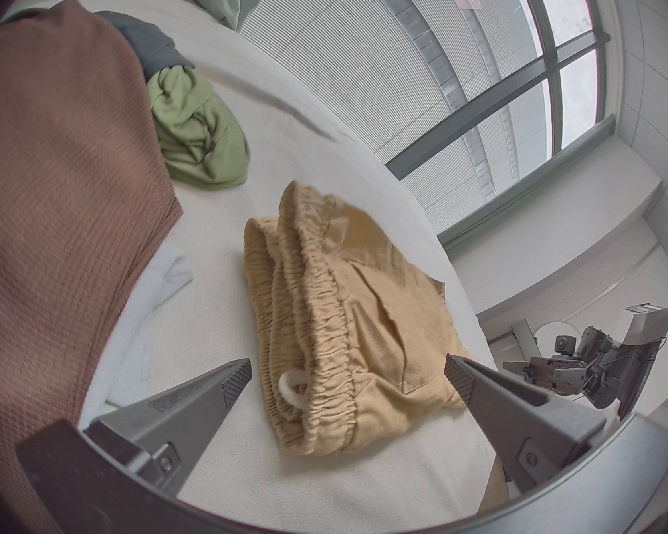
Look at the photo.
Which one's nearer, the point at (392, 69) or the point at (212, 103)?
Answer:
The point at (212, 103) is closer to the camera.
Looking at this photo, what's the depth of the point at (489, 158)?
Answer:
Approximately 51.1 inches.
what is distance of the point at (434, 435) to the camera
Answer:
The camera is 7.8 inches from the point at (434, 435).
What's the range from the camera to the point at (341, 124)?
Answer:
Looks like 32.3 inches.
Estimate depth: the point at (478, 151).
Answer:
Depth: 48.9 inches.
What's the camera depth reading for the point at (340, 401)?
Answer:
The depth is 3.6 inches.
